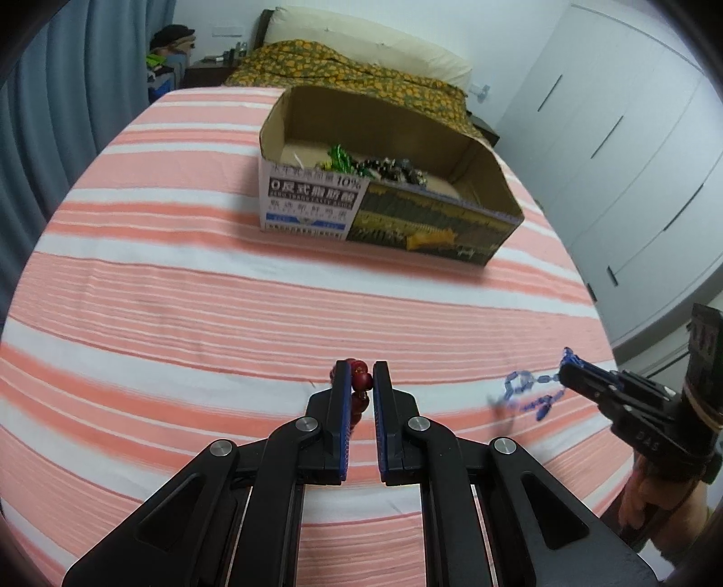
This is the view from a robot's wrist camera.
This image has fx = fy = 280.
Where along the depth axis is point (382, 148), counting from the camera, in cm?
37.7 cm
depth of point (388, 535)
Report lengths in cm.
14.7 cm
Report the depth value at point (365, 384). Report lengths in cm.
12.0 cm
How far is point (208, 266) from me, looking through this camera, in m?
0.217 m
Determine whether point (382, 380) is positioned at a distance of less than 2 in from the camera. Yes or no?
No
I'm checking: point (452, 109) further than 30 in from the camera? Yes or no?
Yes
